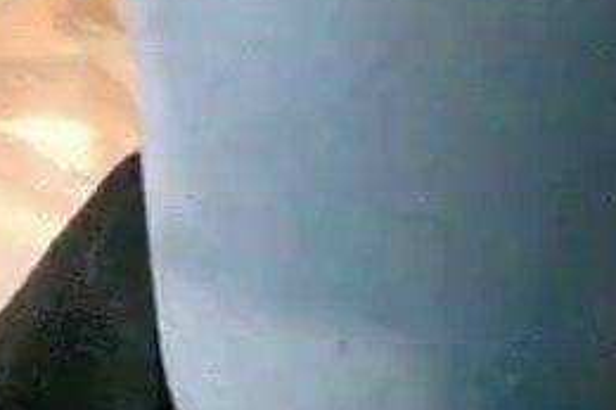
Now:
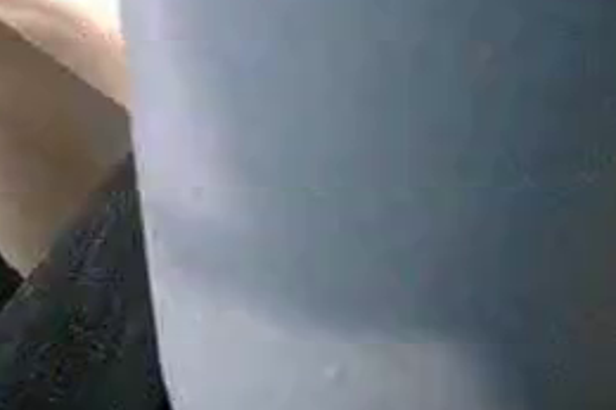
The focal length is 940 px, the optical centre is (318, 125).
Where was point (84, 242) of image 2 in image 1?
on the gripper
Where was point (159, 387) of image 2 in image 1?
on the gripper
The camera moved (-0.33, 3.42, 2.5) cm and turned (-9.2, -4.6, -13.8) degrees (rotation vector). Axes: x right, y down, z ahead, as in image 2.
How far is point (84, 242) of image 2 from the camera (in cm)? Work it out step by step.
In image 1: it moves with the camera, so can't triangulate
Depth ≈ 8.0 cm
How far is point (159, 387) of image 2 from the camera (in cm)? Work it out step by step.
In image 1: it moves with the camera, so can't triangulate
Depth ≈ 7.2 cm
